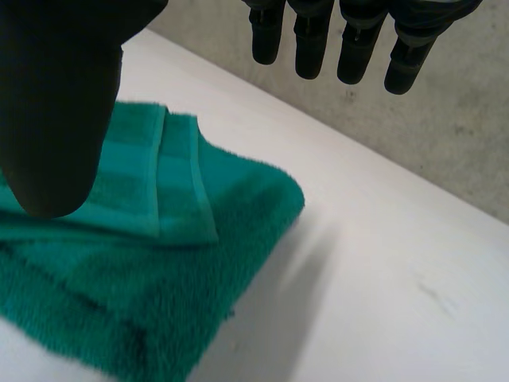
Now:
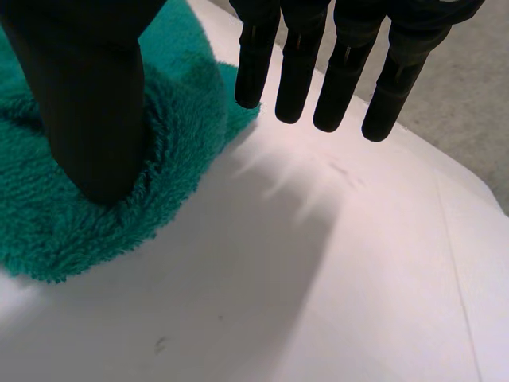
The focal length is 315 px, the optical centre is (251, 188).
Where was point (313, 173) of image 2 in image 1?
[411, 304]
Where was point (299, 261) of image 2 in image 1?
out of view
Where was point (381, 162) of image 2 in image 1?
[458, 263]
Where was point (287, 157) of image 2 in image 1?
[384, 290]
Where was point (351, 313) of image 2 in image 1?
out of view
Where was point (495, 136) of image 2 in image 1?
out of view
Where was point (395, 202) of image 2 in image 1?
[489, 319]
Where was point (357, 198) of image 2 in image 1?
[455, 325]
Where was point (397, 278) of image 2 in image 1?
out of view
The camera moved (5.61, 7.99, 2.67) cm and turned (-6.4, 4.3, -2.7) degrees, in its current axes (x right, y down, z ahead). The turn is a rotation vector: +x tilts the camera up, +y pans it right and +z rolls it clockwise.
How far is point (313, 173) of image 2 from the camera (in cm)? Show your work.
Match in image 1: (411, 304)
Lens distortion: small
Without the rotation = (411, 304) rotated by (6.4, -4.3, 2.7) degrees = (373, 269)
Disparity in y = 269 - 173 = 96 px
Pixels from centre = 269 - 188 = 81 px
Depth = (focal length × move down - pixels from centre × move ahead) / disparity = (315 × 7.99 - 81 × 2.67) / 96 = (2516.85 - 216.27) / 96 = 2300.58 / 96 = 24.0 cm
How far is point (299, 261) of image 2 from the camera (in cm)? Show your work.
Match in image 1: out of view, so can't triangulate
Depth by eye ≈ 15.8 cm
